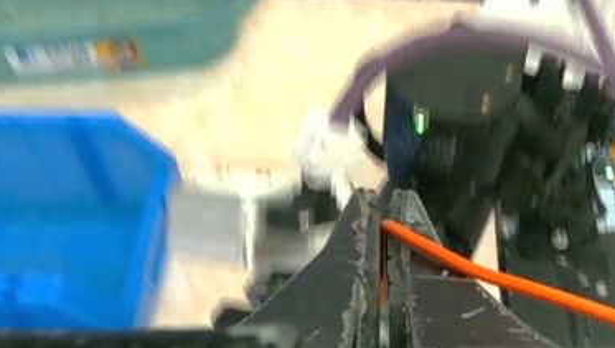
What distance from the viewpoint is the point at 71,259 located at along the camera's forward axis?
0.63 meters

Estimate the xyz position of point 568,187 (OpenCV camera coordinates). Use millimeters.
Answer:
(233, 12, 618)

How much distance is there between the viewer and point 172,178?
2.028 feet

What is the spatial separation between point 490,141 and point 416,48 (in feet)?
0.17

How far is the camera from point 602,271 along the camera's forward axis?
0.58 metres

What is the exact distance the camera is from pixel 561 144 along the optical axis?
0.38 meters

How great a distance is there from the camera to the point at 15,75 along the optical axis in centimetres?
73.8

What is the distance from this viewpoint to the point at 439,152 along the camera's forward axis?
29.2 cm

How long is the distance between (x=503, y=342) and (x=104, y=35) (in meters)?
0.65

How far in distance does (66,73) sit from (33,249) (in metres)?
0.19

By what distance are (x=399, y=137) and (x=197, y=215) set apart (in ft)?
0.30

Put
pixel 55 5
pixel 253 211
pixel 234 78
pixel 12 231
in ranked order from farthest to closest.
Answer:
pixel 55 5 → pixel 234 78 → pixel 12 231 → pixel 253 211

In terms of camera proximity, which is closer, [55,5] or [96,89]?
[96,89]

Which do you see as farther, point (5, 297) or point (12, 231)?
point (12, 231)

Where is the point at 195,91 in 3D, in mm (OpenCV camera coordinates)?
(-112, -85, 739)

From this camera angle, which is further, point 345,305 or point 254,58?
point 254,58

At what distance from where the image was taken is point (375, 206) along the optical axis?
0.435 feet

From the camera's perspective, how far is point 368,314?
0.286 feet

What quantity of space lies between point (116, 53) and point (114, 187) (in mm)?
145

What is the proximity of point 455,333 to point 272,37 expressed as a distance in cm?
72.2

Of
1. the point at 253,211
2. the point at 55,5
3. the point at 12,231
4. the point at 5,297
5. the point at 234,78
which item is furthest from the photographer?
the point at 55,5

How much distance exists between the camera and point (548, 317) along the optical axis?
56.1 cm

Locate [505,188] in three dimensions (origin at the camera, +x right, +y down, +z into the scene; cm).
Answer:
(10.7, 0.8, 37.6)
